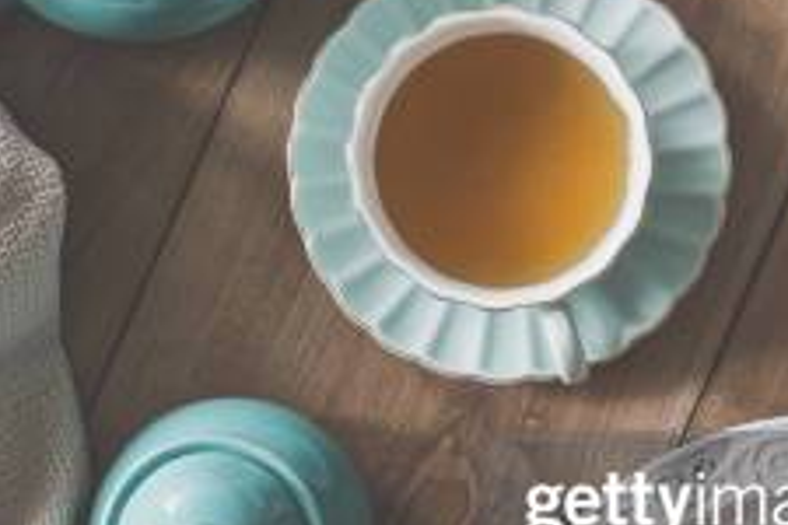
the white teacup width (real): 0.11 m
